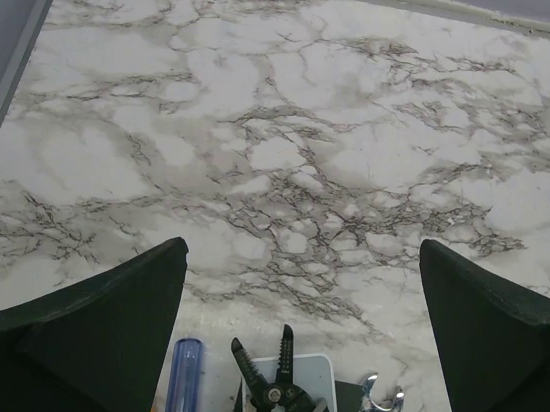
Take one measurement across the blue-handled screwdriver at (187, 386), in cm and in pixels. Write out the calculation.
Actual span: about 2.5 cm
Edge pixels: (168, 384), (199, 388)
Span in pixels = sqrt((199 - 168)^2 + (388 - 384)^2) = 31 px
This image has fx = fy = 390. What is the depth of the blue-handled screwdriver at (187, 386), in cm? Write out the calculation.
Depth = focal length * actual span / span in pixels = 390 * 2.5 / 31 = 31.5 cm
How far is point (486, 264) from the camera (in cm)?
41.4
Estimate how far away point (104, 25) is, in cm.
43.7
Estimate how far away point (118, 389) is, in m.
0.098
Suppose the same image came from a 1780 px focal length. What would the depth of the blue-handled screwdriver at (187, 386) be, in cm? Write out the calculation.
Depth = focal length * actual span / span in pixels = 1780 * 2.5 / 31 = 143.5 cm
